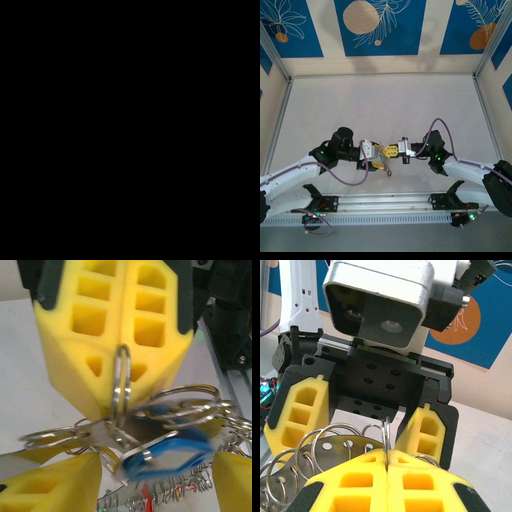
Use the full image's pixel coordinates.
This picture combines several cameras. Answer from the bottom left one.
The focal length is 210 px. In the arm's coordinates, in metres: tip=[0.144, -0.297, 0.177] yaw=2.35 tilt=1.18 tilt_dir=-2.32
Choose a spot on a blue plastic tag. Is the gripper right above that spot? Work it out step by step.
Blue plastic tag: pixel (166, 453)
Going straight down, the gripper lands at: (157, 462)
Gap right in the image ~ 0.006 m
Gap up in the image ~ -0.008 m, after correcting for the viewing angle (in raw pixels, the point is above the landing spot)
Image right, in the arm's axes = (cos(yaw), sin(yaw)) = (cos(2.35), sin(2.35)) = (-0.703, 0.711)
Image up, in the arm's axes = (-sin(yaw), cos(yaw)) = (-0.711, -0.703)
Move = gap right * image right + gap up * image up = 0.006 * (-0.703, 0.711) + (-0.008) * (-0.711, -0.703) = (0.001, 0.010) m
Target = tip + move = (0.144, -0.297) + (0.001, 0.010) = (0.145, -0.287) m
Distance to move = sqrt(0.001**2 + 0.010**2) = 0.010 m
Lined up (within 0.02 m)? 0.010 < 0.02, so yes
